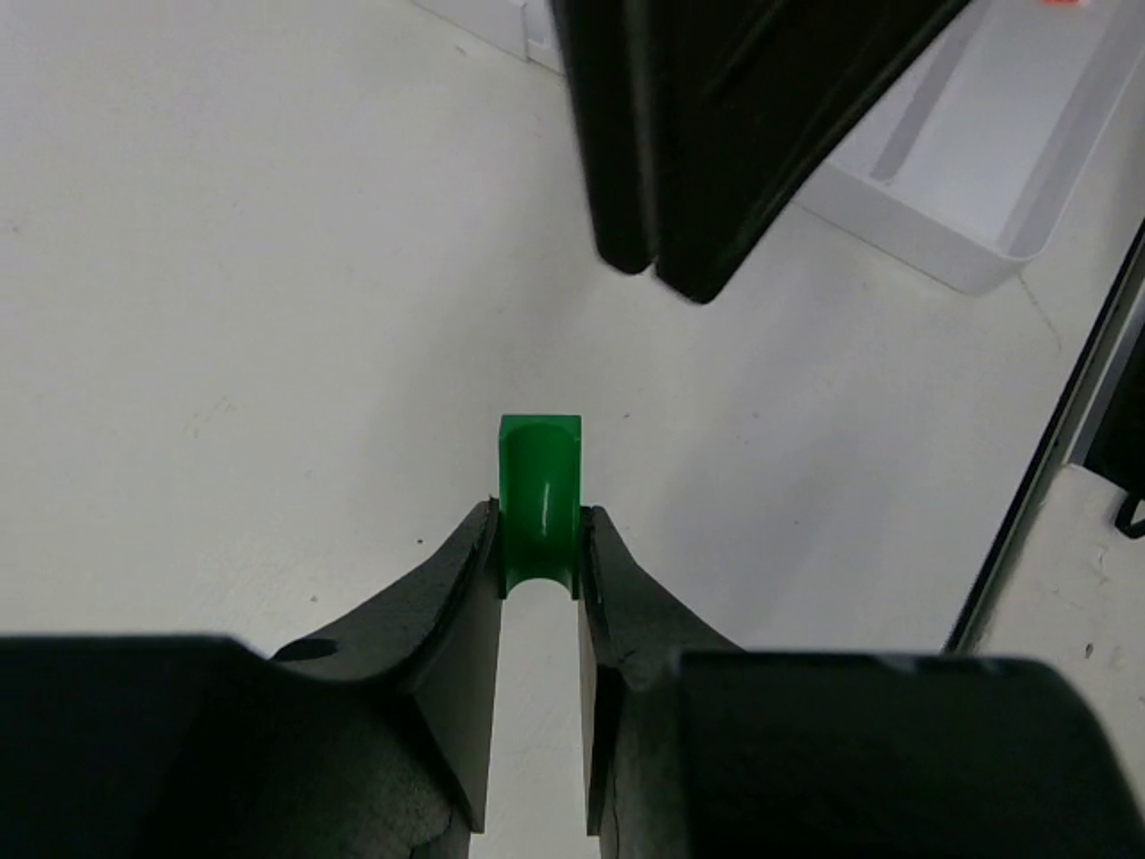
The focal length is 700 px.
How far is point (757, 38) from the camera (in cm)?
11.5
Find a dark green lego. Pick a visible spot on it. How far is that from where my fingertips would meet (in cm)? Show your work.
Where the fingertips would meet: pixel (542, 517), depth ~ 14.9 cm
Dark green lego: pixel (539, 489), depth ~ 13.8 cm
Ahead = object depth - fingertip depth = 13.8 - 14.9 = -1.1 cm
Right of the fingertips ~ 0.0 cm
Down from the fingertips ~ -0.7 cm
Distance = sqrt(ahead**2 + right**2 + down**2) = sqrt((-1.1)**2 + 0.0**2 + (-0.7)**2) = 1.3 cm
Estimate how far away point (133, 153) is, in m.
0.408
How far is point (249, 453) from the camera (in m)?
0.366
